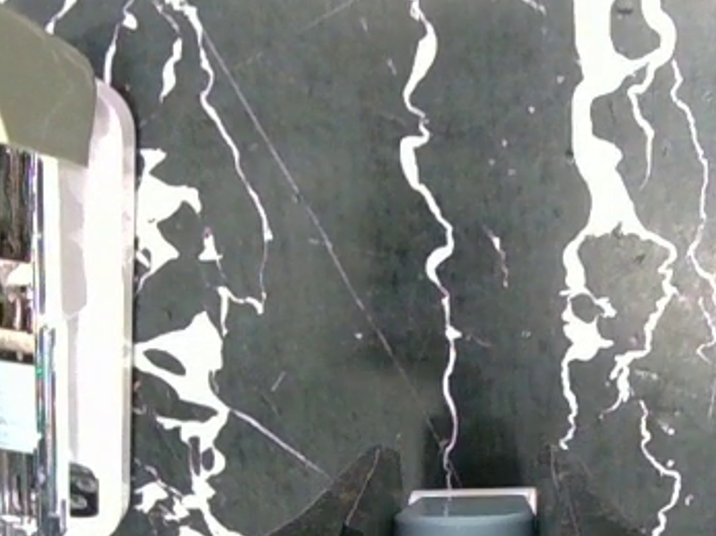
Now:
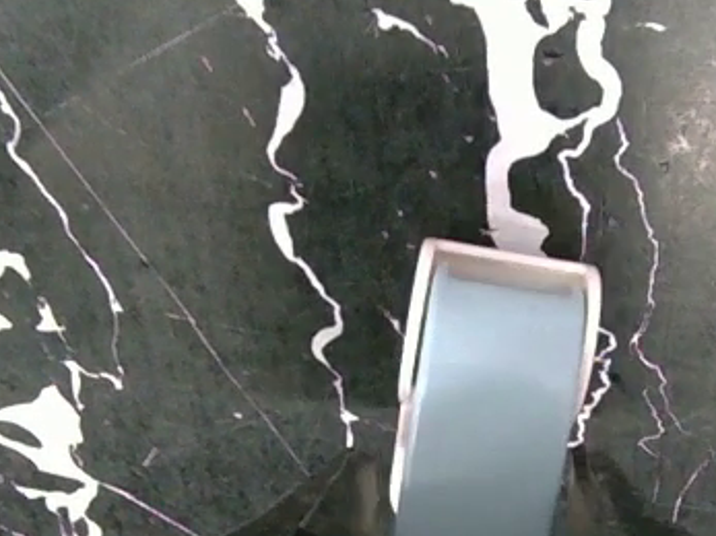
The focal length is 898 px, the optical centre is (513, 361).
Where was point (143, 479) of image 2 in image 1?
[269, 404]
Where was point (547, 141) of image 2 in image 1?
[620, 80]
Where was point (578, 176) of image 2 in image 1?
[644, 107]
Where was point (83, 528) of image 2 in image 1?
[209, 459]
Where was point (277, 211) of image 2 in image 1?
[407, 144]
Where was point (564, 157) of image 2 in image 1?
[632, 93]
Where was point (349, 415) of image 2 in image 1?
[454, 332]
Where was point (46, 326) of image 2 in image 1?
[207, 255]
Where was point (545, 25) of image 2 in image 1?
out of view
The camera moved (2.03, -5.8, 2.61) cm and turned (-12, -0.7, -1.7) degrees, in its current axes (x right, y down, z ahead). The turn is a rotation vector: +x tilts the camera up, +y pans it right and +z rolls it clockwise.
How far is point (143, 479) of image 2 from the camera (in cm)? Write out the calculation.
In image 1: (269, 404)
Lens distortion: small
Without the rotation = (269, 404) rotated by (12, 0.7, 1.7) degrees = (279, 208)
Parallax in y = 208 - 479 = -271 px
Pixels from centre = 208 - 361 = -153 px
Depth = (focal length * move down - pixels from centre * move ahead) / parallax = (898 * (-5.8) - (-153) * 2.61) / (-271) = (-5208.4 - (-399.33)) / (-271) = -4809.07 / (-271) = 17.7 cm
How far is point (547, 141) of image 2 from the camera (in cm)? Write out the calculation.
In image 1: (620, 80)
Lens distortion: small
Without the rotation = (620, 80) rotated by (12, 0.7, 1.7) degrees = (654, -141)
Parallax in y = -141 - 141 = -282 px
Pixels from centre = -141 - 361 = -502 px
Depth = (focal length * move down - pixels from centre * move ahead) / parallax = (898 * (-5.8) - (-502) * 2.61) / (-282) = (-5208.4 - (-1310.22)) / (-282) = -3898.18 / (-282) = 13.8 cm
